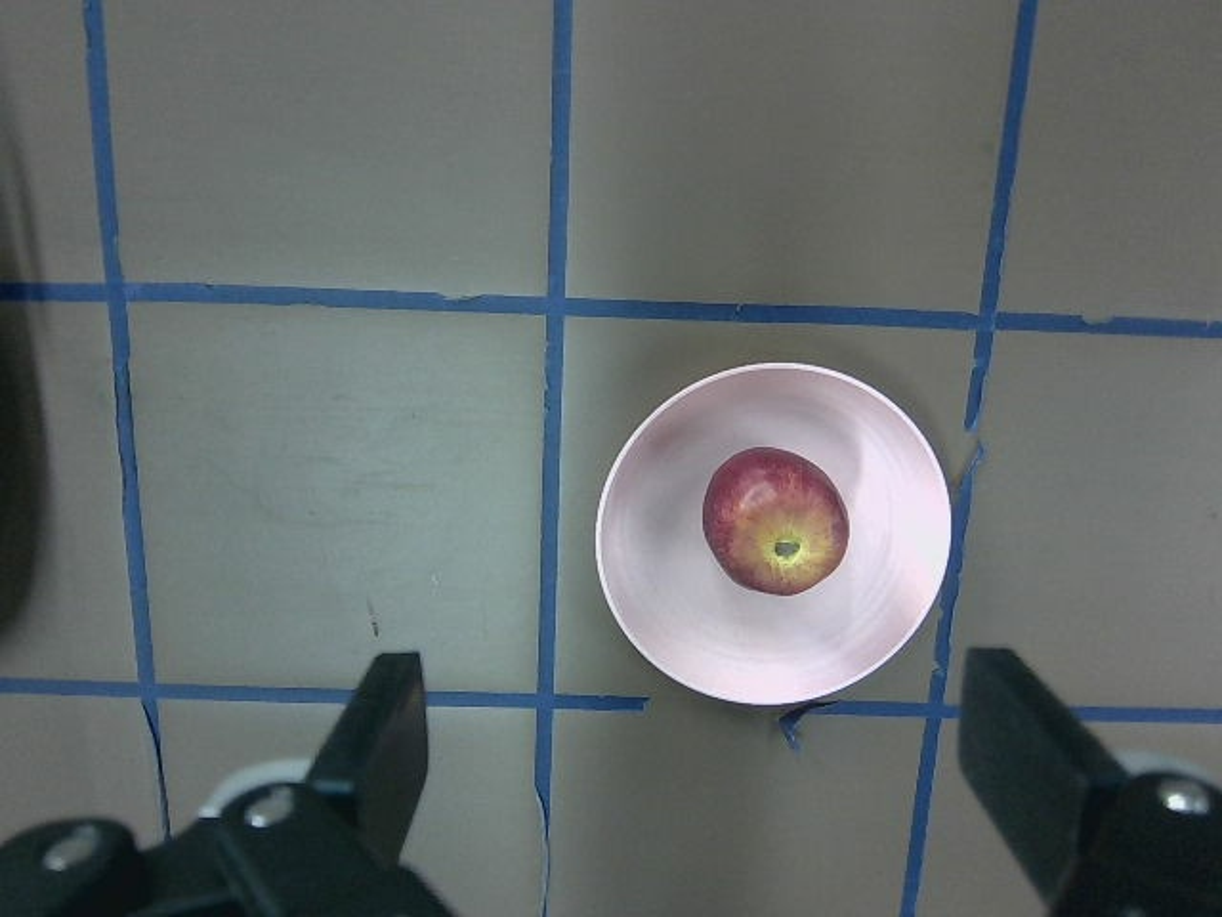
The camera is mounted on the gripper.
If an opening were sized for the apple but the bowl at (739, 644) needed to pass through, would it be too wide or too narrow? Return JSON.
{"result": "too narrow"}

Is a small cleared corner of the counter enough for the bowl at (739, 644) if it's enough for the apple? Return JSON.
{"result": "no"}

